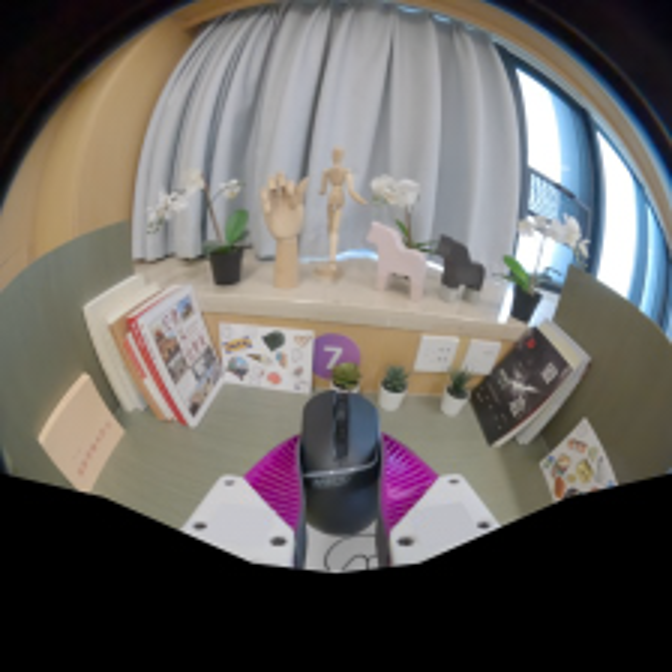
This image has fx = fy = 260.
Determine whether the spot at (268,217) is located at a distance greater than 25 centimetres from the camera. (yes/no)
yes

